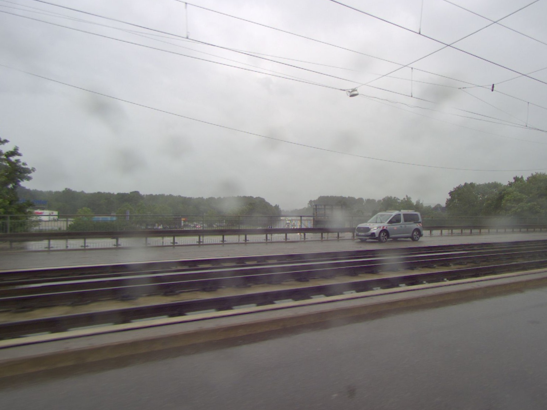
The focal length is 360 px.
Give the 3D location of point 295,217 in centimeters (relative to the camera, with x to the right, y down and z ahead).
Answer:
(159, 85, 2600)

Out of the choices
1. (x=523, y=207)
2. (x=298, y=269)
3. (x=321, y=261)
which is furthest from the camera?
(x=523, y=207)

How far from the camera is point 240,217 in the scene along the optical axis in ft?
78.9

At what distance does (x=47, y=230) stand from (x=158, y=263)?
30.3 ft

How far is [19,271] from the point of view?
797 centimetres

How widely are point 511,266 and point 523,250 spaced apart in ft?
14.8

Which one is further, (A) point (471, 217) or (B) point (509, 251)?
(A) point (471, 217)

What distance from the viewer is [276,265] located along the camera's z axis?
8.25 metres

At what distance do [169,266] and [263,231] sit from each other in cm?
1305

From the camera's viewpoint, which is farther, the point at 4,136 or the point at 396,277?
the point at 4,136

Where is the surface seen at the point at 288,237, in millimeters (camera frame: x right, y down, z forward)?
(874, 1780, 20677)

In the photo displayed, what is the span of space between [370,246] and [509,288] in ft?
20.0

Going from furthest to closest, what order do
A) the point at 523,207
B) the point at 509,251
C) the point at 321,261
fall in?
the point at 523,207
the point at 509,251
the point at 321,261

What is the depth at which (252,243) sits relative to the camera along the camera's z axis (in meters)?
15.8

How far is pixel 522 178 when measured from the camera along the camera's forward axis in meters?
56.0

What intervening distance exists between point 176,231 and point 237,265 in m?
11.2

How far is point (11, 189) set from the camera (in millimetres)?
23385

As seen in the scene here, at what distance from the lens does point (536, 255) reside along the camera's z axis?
11739 mm

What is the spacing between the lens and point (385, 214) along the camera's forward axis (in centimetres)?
2058

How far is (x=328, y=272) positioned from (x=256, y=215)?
16739 millimetres

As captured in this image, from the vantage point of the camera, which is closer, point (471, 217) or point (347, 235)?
point (347, 235)

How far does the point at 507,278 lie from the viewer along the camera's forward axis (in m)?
7.33

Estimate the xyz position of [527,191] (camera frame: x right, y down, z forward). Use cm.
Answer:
(3782, -189, 5204)
